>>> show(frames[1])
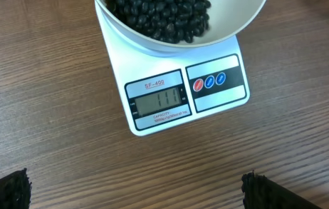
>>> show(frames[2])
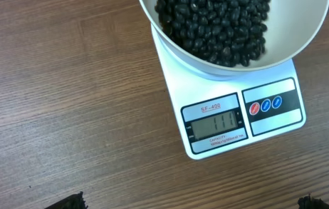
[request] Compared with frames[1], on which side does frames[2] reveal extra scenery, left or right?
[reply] Left
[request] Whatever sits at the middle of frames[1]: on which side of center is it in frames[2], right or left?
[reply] Right
